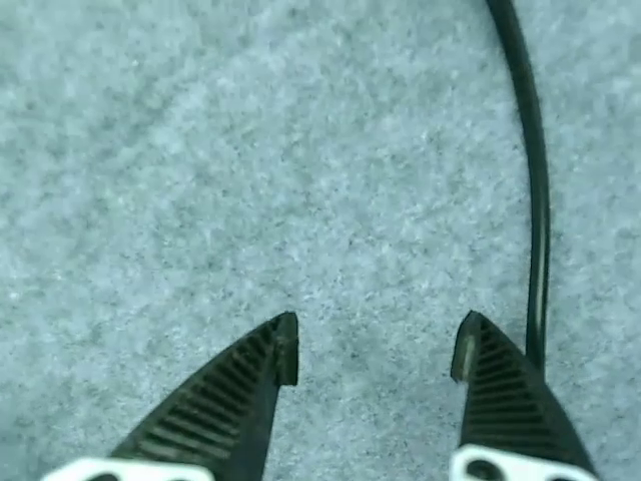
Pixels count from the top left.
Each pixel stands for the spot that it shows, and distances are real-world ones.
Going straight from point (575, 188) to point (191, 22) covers 117 mm.
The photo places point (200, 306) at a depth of 147 mm.
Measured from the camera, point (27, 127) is 131 mm away.
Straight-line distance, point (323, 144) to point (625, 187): 88 mm.
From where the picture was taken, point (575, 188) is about 131 mm away.
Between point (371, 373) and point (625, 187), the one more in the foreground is point (625, 187).
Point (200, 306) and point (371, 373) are 61 mm apart.
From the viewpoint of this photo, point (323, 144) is 130 mm away.
